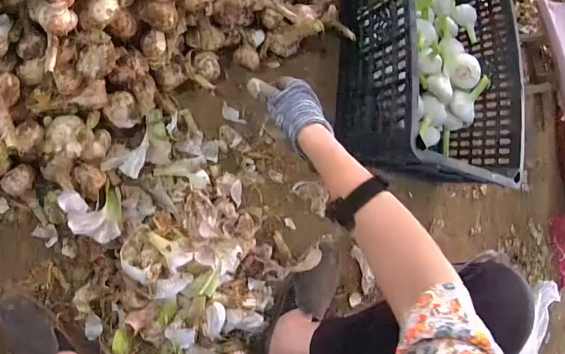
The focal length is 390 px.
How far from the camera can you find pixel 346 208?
406 millimetres

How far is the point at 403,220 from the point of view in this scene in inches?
14.17

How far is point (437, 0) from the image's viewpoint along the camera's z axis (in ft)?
2.353

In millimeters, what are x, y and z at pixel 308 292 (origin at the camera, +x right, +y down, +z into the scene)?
(50, 194, 645)

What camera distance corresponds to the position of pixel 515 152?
631 millimetres

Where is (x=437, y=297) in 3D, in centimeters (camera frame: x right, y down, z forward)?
(14.1, 9.9, 30.7)

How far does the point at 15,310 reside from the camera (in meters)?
0.457

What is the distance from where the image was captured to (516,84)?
62.9 centimetres

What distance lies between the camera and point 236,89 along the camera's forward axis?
633 mm

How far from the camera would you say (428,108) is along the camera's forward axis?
687 millimetres

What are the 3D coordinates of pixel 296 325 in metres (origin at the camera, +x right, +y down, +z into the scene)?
(0.032, 0.242, 0.611)

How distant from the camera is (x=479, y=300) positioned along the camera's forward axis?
386 mm
